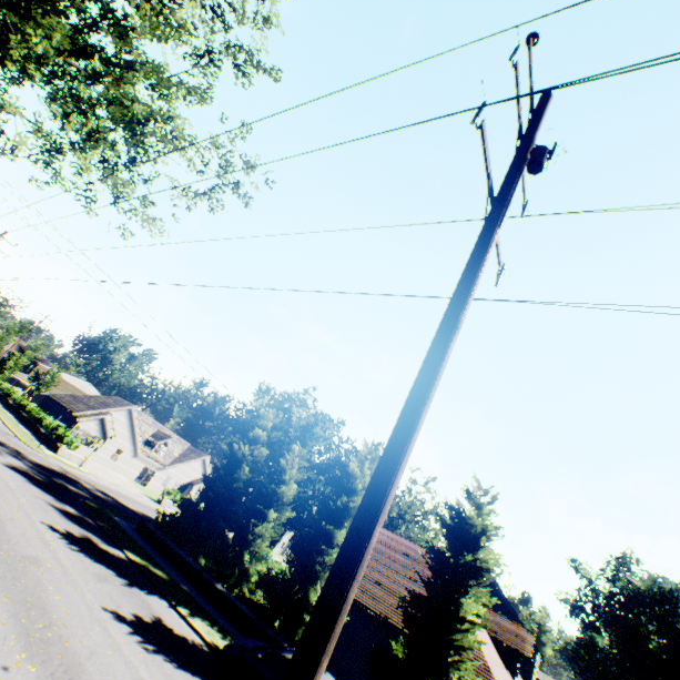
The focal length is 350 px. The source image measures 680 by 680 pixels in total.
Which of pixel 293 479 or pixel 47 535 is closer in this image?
pixel 47 535

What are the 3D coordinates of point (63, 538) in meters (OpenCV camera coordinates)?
(-11.45, 8.24, 14.59)

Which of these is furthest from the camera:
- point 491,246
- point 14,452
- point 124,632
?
point 14,452

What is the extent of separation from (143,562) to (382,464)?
20.0 meters

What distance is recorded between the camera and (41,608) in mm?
9279

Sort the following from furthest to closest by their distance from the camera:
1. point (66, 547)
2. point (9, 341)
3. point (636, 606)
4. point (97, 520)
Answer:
point (9, 341) → point (636, 606) → point (97, 520) → point (66, 547)

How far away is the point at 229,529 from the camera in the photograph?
76.0 ft

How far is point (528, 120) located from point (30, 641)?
14.5 metres

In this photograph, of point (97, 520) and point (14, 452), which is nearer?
point (97, 520)

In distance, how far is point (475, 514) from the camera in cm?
1694

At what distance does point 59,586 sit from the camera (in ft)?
35.6

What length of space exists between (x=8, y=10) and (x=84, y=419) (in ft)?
135

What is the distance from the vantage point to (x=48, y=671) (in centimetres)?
738

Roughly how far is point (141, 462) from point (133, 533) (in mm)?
30517

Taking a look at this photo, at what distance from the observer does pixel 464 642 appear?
1366 cm

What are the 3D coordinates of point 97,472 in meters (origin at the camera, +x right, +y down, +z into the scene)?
(-24.98, 13.60, 36.24)

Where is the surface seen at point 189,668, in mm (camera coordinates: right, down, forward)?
(-4580, 9973, 10732)

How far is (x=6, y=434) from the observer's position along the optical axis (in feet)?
90.7

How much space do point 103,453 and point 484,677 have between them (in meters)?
45.8

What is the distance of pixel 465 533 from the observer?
16.1 metres

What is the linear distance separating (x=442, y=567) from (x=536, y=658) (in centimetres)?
3647

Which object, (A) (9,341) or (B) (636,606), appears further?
(A) (9,341)

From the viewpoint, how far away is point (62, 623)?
9169 mm
